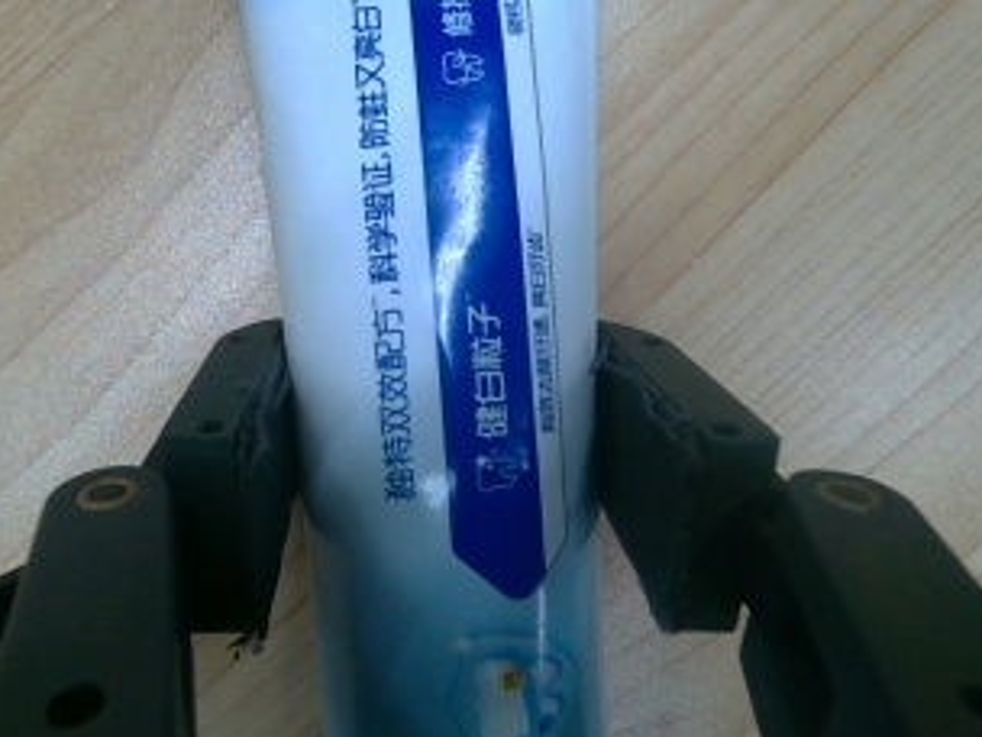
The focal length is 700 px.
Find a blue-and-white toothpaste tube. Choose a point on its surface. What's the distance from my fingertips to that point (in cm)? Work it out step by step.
Where the fingertips would meet: at (456, 400), depth ≈ 11.2 cm
Blue-and-white toothpaste tube: at (424, 95), depth ≈ 7.3 cm
Ahead = object depth − fingertip depth = 7.3 − 11.2 = -3.9 cm
Right of the fingertips ≈ -0.7 cm
Down from the fingertips ≈ -3.2 cm
Total distance = √(ahead² + right² + down²) = √((-3.9)² + (-0.7)² + (-3.2)²) = 5.1 cm
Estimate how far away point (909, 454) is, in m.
0.113
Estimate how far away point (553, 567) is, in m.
0.080
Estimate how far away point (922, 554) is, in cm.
6.1
